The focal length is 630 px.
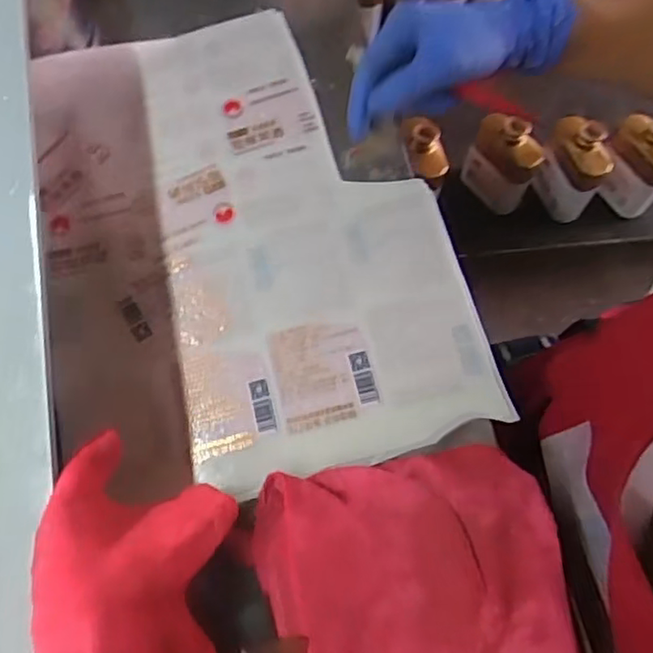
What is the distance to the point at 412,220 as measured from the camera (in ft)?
1.559

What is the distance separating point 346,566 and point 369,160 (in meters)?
0.301

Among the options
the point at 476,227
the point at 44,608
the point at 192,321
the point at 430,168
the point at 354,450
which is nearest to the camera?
the point at 44,608

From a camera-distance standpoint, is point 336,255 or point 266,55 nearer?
point 336,255

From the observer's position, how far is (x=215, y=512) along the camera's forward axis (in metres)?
0.349

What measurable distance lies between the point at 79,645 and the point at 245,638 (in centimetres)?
11.7

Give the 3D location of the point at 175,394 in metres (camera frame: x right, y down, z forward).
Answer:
(-0.108, 0.049, 0.451)

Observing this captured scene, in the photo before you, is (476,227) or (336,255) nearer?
(336,255)

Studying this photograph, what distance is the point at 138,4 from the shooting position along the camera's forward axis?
0.576m

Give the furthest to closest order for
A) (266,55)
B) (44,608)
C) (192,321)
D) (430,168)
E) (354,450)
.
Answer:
(430,168)
(266,55)
(192,321)
(354,450)
(44,608)

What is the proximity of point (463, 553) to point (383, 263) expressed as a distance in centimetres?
21.1

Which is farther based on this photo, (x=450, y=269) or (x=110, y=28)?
(x=110, y=28)

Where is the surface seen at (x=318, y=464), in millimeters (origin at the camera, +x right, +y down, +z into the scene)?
(-5, 91, 417)

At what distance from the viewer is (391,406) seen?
43.4 cm

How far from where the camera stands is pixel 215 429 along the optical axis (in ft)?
1.433

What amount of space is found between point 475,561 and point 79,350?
0.302 meters

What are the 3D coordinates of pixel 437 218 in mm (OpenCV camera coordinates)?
(83, -81, 472)

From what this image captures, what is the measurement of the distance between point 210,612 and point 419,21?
1.211 feet

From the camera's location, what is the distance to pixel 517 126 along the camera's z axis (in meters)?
0.950

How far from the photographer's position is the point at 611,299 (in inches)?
44.67

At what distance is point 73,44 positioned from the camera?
0.546 meters

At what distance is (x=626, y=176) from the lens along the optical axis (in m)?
1.031

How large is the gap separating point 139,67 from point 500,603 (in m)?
0.485
